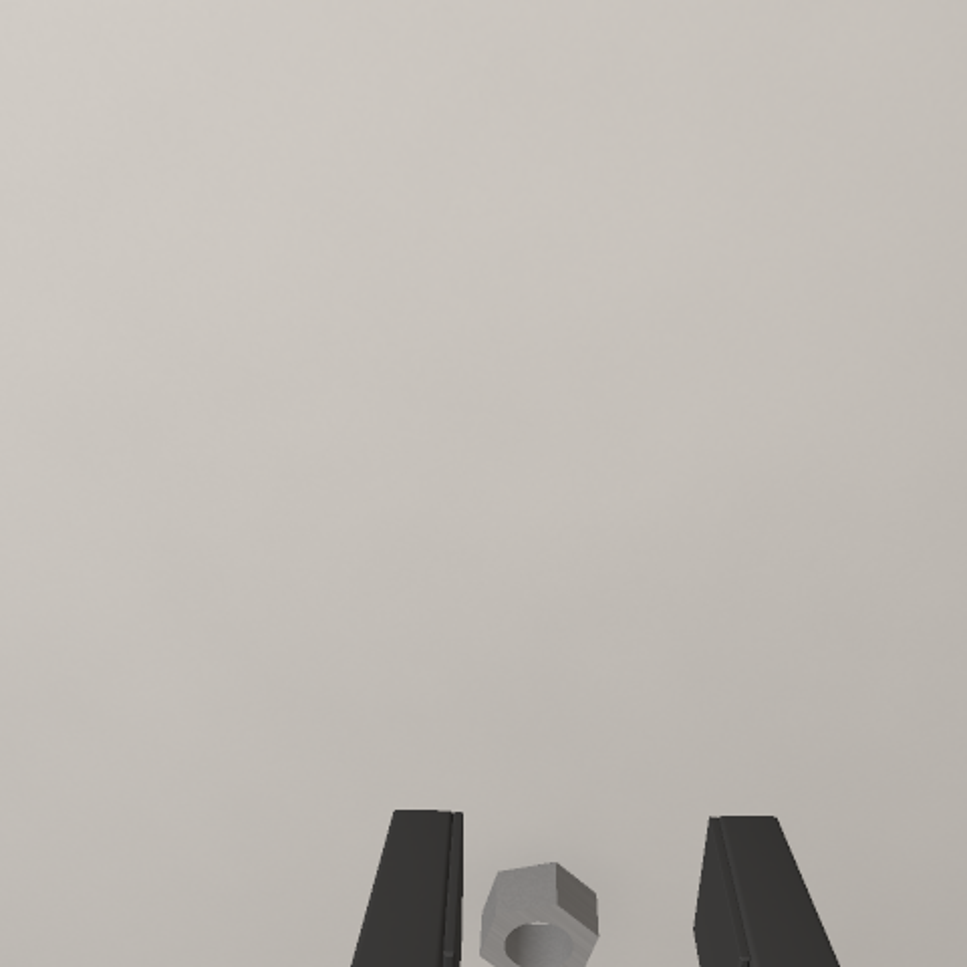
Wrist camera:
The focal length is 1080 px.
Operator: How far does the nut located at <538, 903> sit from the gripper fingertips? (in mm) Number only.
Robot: 40
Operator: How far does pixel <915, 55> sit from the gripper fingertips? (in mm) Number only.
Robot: 96
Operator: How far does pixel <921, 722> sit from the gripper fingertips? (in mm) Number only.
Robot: 59
